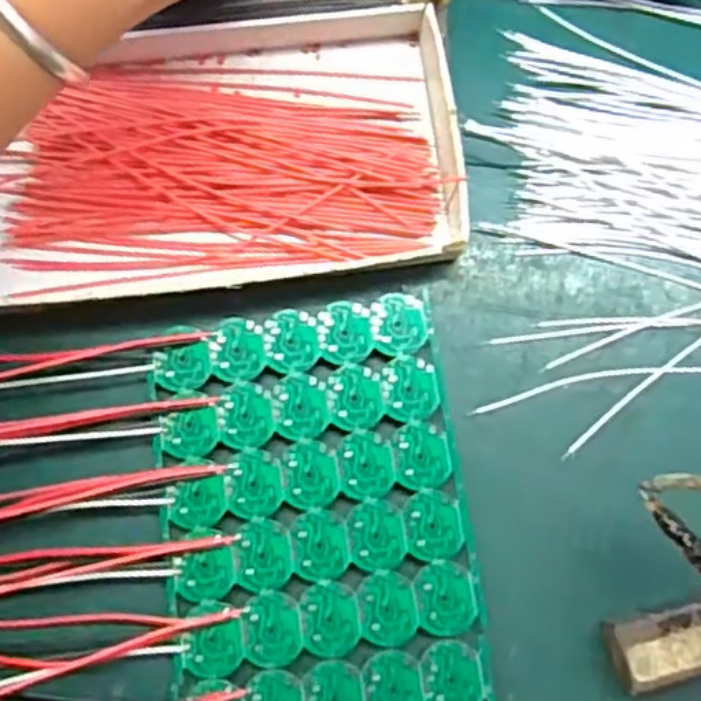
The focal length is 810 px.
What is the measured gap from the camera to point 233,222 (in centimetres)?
28.1

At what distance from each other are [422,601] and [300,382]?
0.079 m

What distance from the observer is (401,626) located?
0.268 meters

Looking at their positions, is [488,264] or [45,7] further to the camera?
[488,264]

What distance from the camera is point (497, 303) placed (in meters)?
0.288

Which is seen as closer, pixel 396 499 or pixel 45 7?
pixel 45 7

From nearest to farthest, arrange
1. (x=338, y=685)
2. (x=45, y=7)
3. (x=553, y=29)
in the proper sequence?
(x=45, y=7) → (x=338, y=685) → (x=553, y=29)

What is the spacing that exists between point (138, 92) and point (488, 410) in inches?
6.67

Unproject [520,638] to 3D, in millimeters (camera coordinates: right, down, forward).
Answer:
(55, 92, 275)

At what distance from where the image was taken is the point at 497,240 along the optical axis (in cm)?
29.0

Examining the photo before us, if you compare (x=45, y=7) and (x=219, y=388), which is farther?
(x=219, y=388)

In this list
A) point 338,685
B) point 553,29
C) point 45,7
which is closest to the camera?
point 45,7

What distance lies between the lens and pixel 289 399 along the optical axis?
0.904 ft

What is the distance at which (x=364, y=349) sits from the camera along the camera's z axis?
0.278m

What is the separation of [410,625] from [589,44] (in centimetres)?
22.0

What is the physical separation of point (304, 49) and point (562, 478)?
180mm

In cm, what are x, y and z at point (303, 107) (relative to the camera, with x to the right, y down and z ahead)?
(-1.7, -8.9, 28.9)

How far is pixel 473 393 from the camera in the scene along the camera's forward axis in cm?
28.2

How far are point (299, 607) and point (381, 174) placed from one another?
0.475 feet

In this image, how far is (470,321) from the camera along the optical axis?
28.8 centimetres

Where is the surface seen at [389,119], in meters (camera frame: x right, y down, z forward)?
(0.014, -0.085, 0.289)

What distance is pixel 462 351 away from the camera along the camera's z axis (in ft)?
0.938

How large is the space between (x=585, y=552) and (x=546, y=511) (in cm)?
1.8
